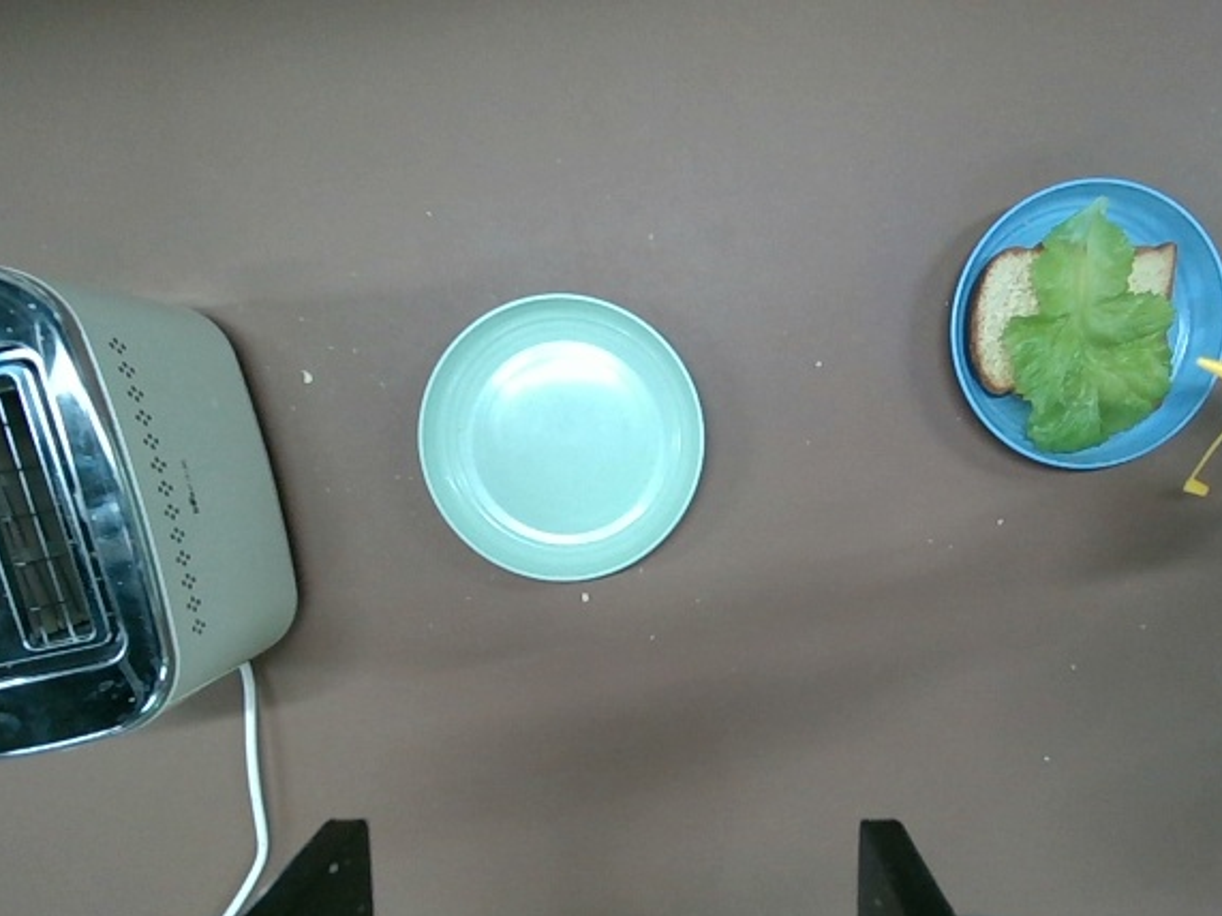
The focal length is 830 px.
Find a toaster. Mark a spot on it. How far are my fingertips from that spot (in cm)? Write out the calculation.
Where the fingertips would meet: pixel (618, 836), depth ≈ 16.4 cm
Toaster: pixel (133, 546), depth ≈ 42.6 cm
Forward = object depth - fingertip depth = 42.6 - 16.4 = 26.2 cm
Right of the fingertips ≈ -26.8 cm
Down from the fingertips ≈ -5.0 cm
Distance = sqrt(forward^2 + right^2 + down^2) = sqrt(26.2^2 + (-26.8)^2 + (-5.0)^2) = 37.8 cm
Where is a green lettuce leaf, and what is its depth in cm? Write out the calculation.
Position in the image: (1094, 354)
Opposite edges: (1033, 266), (1134, 423)
Apparent span = sqrt((1134 - 1033)^2 + (423 - 266)^2) = 187 px
True span ≈ 13.4 cm
Depth = focal length * true span / apparent span = 830 * 13.4 / 187 = 59.5 cm
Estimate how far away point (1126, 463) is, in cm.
61.4
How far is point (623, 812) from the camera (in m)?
0.645
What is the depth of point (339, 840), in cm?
13.9
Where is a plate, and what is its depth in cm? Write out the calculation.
Position in the image: (561, 439)
Opposite edges: (433, 373), (689, 501)
Apparent span = sqrt((689 - 433)^2 + (501 - 373)^2) = 286 px
True span ≈ 19.9 cm
Depth = focal length * true span / apparent span = 830 * 19.9 / 286 = 57.8 cm
